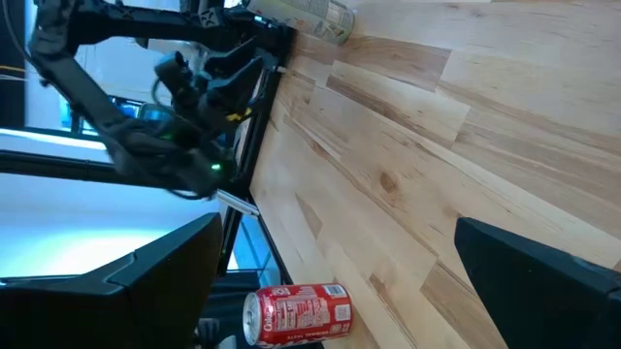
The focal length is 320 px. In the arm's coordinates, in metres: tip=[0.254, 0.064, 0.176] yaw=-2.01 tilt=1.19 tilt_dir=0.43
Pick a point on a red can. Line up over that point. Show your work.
Red can: at (295, 312)
Where the gripper would land: (602, 244)
Gap right in the picture ≈ -0.251 m
Gap up in the picture ≈ -0.063 m
Picture right, in the arm's axes = (cos(yaw), sin(yaw)) = (cos(-2.01), sin(-2.01)) = (-0.425, -0.905)
Picture up, in the arm's axes = (-sin(yaw), cos(yaw)) = (0.905, -0.425)
Move = gap right × picture right + gap up × picture up = -0.251 × (-0.425, -0.905) + (-0.063) × (0.905, -0.425) = (0.050, 0.254) m
Target = tip + move = (0.254, 0.064) + (0.050, 0.254) = (0.304, 0.318) m
Distance to move = √(0.050² + 0.254²) = 0.259 m
Lined up before the move (within 0.02 m)? 0.259 ≥ 0.02, so no
